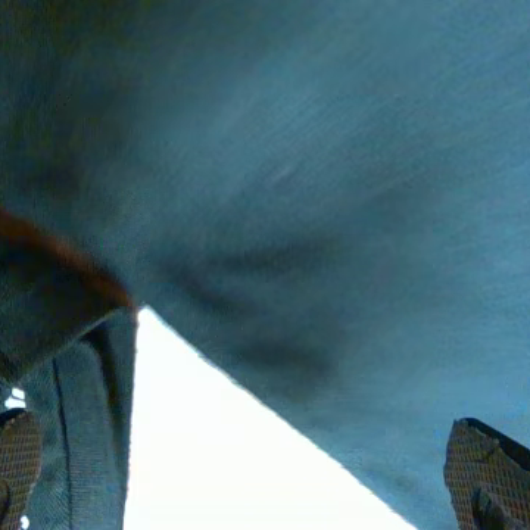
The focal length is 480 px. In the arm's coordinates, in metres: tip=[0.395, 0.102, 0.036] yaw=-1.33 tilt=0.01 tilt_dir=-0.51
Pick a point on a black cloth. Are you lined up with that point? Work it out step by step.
Black cloth: at (389, 184)
Where the gripper would land: (242, 317)
Gap right in the image ~ 0.036 m
Gap up in the image ~ 0.038 m
Image right, in the arm's axes = (cos(yaw), sin(yaw)) = (cos(-1.33), sin(-1.33)) = (0.238, -0.971)
Image up, in the arm's axes = (-sin(yaw), cos(yaw)) = (0.971, 0.238)
Move = gap right * image right + gap up * image up = 0.036 * (0.238, -0.971) + 0.038 * (0.971, 0.238) = (0.045, -0.026) m
New position = tip + move = (0.395, 0.102) + (0.045, -0.026) = (0.440, 0.076) m
Distance to move = sqrt(0.045**2 + (-0.026)**2) = 0.052 m
Lined up (within 0.02 m)? 0.052 >= 0.02, so no
